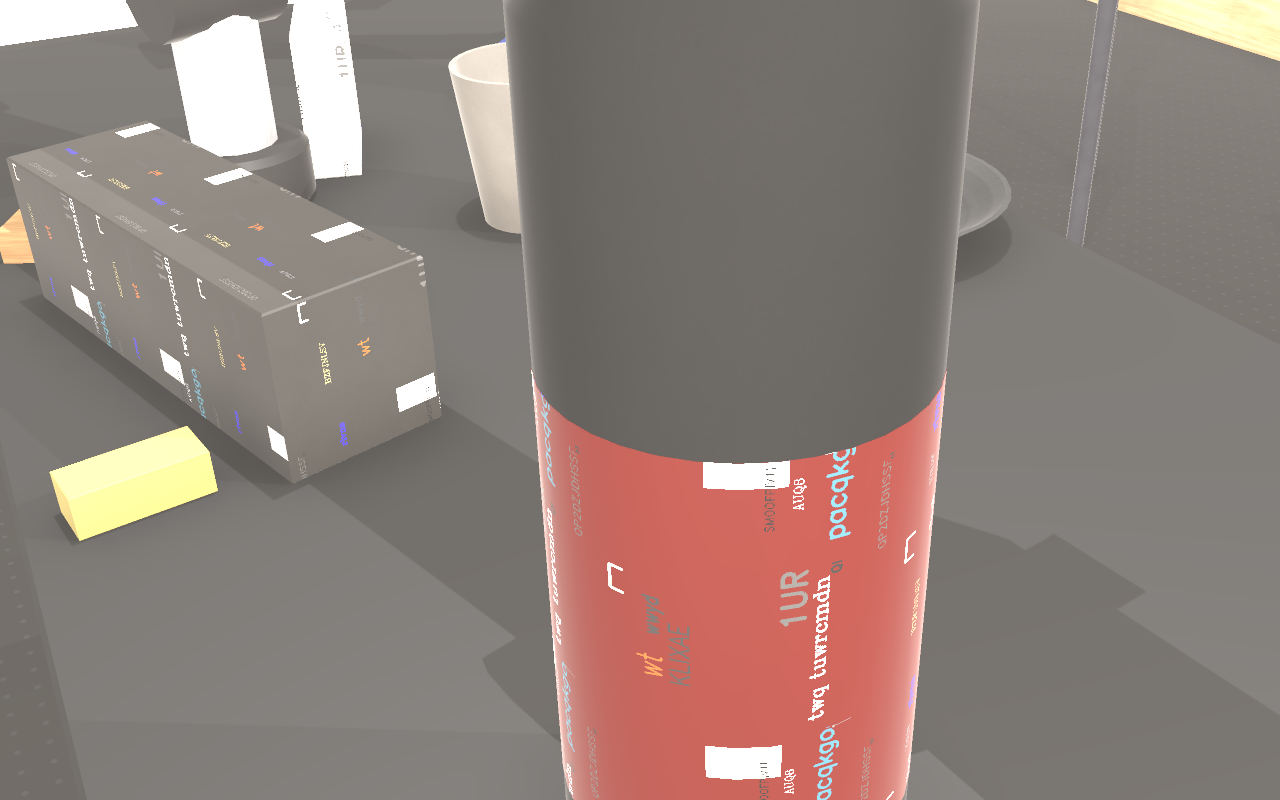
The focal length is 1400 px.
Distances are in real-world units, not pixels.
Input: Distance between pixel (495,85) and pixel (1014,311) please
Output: 27.5 cm or so.
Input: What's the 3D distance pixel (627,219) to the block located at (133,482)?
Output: 33.6 cm
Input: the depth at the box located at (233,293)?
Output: It's roughly 52.1 cm from the lens.
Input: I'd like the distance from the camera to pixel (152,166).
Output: Maybe 63.9 cm.
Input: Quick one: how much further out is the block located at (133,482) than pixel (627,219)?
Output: My estimate is 27.4 cm.
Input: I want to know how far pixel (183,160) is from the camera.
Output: About 64.5 cm.
